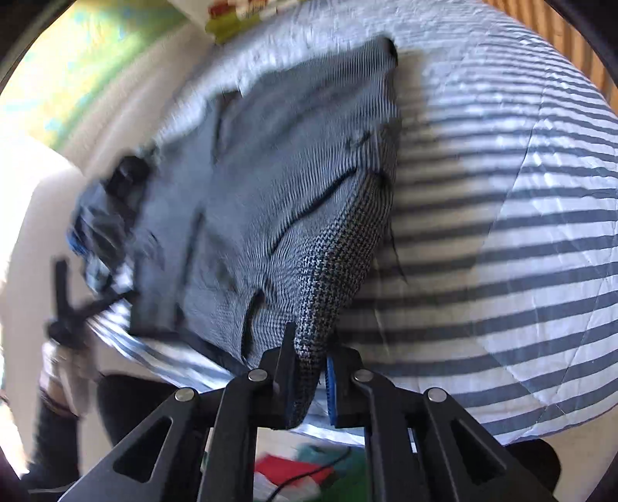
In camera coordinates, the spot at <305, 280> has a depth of 10.2 cm.
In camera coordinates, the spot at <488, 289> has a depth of 10.7 cm.
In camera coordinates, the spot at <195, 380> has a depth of 19.7 cm.
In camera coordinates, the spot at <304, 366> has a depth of 8.8 cm.
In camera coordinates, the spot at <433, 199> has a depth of 13.6 cm.
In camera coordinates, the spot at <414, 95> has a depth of 16.2 cm.
